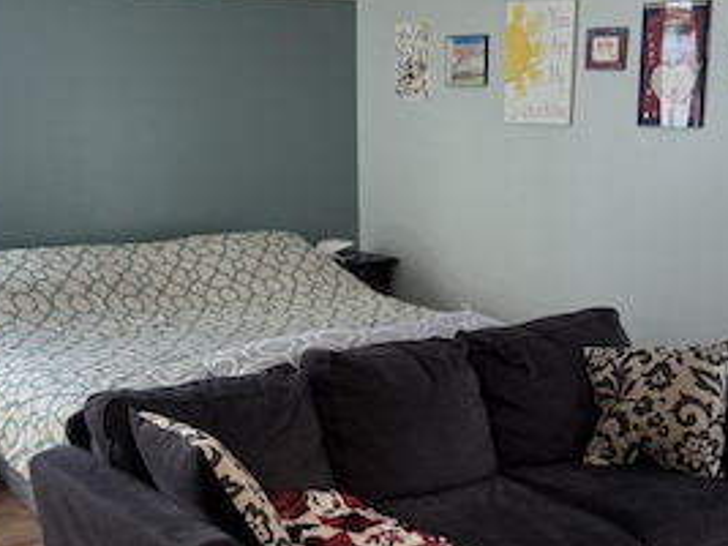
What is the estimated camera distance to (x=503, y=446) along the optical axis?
11.8 feet

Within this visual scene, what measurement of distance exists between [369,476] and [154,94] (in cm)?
284

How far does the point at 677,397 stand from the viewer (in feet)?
11.6

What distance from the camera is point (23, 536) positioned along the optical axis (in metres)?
4.20

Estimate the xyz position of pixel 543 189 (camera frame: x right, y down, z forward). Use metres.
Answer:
(0.77, -0.35, 5.16)

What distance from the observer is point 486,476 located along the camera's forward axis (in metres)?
3.52

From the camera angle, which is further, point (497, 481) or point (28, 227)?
point (28, 227)

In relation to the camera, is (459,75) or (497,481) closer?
(497,481)

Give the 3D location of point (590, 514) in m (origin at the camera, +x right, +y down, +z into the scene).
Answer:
(0.62, 0.66, 3.24)

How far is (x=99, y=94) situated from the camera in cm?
544

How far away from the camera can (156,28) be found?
5564 millimetres

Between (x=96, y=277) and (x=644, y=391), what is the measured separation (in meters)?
2.46

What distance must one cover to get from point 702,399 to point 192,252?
2.61 metres

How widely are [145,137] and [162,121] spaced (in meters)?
0.11

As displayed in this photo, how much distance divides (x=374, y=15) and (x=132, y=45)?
1247 mm

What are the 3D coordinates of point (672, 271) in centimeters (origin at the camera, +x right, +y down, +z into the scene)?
(119, 0, 463)

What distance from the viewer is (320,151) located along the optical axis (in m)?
6.14

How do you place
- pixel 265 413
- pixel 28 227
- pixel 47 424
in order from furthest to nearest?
pixel 28 227
pixel 47 424
pixel 265 413

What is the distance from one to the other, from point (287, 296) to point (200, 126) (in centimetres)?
98

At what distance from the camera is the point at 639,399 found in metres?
3.60

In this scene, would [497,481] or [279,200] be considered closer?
[497,481]

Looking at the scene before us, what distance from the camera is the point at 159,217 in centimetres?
568

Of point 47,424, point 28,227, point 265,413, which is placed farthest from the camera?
point 28,227
